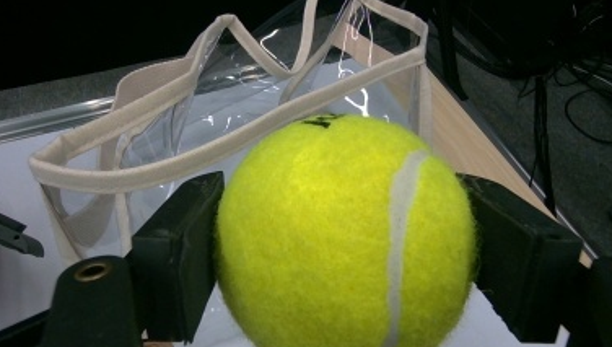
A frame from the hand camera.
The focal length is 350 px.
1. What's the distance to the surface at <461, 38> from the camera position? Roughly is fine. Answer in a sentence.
The depth is 1556 mm.
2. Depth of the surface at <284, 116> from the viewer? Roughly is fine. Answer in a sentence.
It's roughly 167 mm from the lens.
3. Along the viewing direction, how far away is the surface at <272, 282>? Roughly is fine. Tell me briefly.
Estimated at 69 mm.
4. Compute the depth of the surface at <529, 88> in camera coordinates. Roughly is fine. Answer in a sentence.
That's 1428 mm.
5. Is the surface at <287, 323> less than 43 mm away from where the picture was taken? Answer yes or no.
No
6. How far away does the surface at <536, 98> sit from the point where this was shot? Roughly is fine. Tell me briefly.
Maybe 1394 mm.
